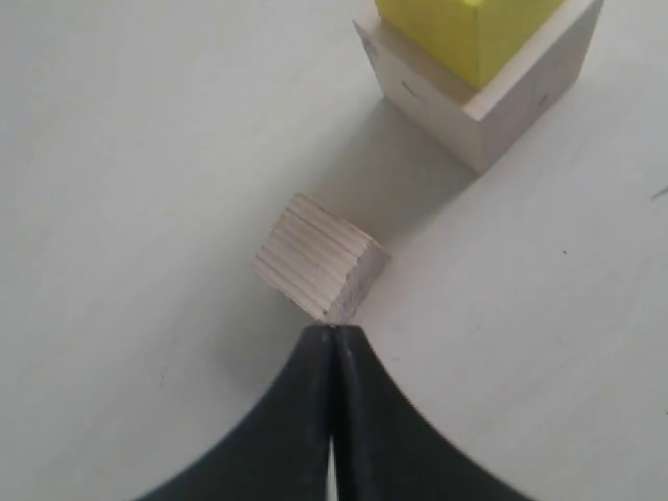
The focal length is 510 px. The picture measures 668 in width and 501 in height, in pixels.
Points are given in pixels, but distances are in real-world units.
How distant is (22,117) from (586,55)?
0.407m

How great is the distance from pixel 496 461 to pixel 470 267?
0.326 feet

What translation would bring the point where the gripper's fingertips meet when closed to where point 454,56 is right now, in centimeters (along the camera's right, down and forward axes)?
(4.8, -10.1, 9.1)

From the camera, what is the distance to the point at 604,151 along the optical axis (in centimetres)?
27.9

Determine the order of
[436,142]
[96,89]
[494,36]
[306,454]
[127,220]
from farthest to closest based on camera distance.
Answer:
1. [96,89]
2. [127,220]
3. [436,142]
4. [494,36]
5. [306,454]

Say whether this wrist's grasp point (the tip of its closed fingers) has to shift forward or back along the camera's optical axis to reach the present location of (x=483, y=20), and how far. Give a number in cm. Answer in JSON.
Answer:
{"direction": "forward", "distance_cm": 5.7}

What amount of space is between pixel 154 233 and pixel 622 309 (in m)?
0.284

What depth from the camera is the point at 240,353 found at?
0.315 metres

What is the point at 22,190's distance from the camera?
39.6 cm

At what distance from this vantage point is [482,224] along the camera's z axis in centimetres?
28.9

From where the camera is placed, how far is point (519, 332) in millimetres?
272

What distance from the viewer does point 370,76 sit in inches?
12.95

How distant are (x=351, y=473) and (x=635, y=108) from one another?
10.98 inches

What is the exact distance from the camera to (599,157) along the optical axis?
0.914ft

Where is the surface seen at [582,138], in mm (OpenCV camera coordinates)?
(137, -49, 283)

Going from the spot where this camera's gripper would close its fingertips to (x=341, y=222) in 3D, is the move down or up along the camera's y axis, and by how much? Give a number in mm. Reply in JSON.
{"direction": "up", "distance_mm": 34}

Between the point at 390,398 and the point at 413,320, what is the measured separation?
8.20 inches

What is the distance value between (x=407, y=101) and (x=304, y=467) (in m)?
0.250

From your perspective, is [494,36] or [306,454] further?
[494,36]

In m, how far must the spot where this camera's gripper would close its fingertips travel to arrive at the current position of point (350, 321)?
0.181

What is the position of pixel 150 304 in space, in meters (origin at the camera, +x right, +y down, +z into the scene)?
(-0.120, 0.051, 0.342)

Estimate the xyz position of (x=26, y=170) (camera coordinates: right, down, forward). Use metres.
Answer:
(-0.234, -0.043, 0.399)

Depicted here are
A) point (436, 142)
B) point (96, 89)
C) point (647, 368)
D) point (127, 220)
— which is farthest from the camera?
point (96, 89)

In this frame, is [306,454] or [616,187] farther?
[616,187]

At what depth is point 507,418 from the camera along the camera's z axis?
26.5 cm

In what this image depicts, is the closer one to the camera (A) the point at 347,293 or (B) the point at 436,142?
(A) the point at 347,293

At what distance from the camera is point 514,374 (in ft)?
0.881
